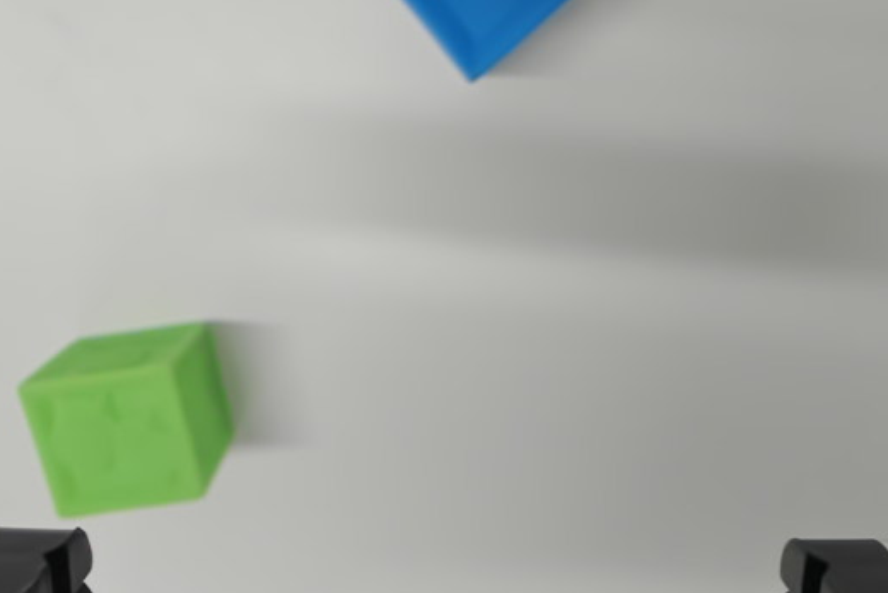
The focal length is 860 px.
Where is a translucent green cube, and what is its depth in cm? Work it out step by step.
Position in the image: (127, 410)
Endpoints: (34, 433), (228, 406)
Size in the image = √((228 − 34)² + (433 − 406)²) = 196 px
Real size ≈ 7.4 cm
Distance from the camera = focal length × real size ÷ size in the image = 860 × 7.4 ÷ 196 = 32.5 cm
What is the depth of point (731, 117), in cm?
33.2
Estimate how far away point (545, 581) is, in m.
0.39
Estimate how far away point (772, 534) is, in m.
0.38
